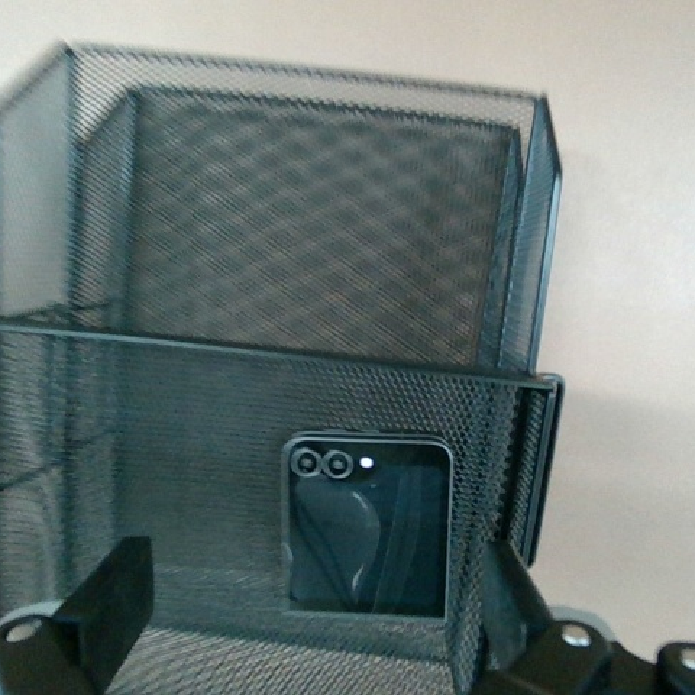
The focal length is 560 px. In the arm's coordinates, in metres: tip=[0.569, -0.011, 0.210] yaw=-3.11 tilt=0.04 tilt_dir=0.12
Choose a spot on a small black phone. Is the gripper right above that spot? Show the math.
Small black phone: at (369, 524)
Spot straight below the gripper: (338, 471)
Gap right in the picture ≈ 0.012 m
Gap up in the picture ≈ -0.023 m
Picture right, in the arm's axes = (cos(yaw), sin(yaw)) = (cos(-3.11), sin(-3.11)) = (-1.000, -0.032)
Picture up, in the arm's axes = (-sin(yaw), cos(yaw)) = (0.032, -1.000)
Move = gap right * picture right + gap up * picture up = 0.012 * (-1.000, -0.032) + (-0.023) * (0.032, -1.000) = (-0.013, 0.023) m
Goal = tip + move = (0.569, -0.011) + (-0.013, 0.023) = (0.556, 0.012) m
Length of the move = sqrt((-0.013)^2 + 0.023^2) = 0.026 m
Lined up (within 0.02 m)? 0.026 >= 0.02, so no
